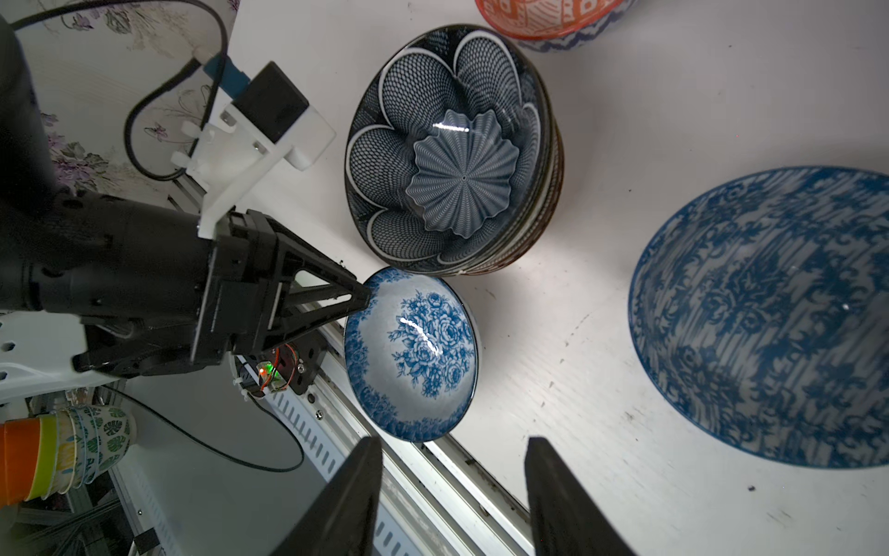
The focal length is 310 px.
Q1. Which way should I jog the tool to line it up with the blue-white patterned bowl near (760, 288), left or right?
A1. Hmm, right.

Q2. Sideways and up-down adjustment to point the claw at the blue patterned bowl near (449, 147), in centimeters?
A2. 0.0 centimetres to the right and 6.8 centimetres up to line up with the blue patterned bowl near (449, 147).

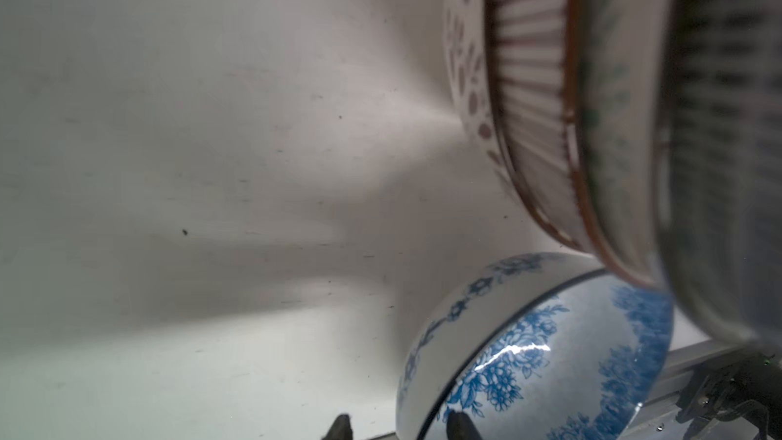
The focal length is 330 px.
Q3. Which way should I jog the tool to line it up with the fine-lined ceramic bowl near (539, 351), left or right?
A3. Hmm, right.

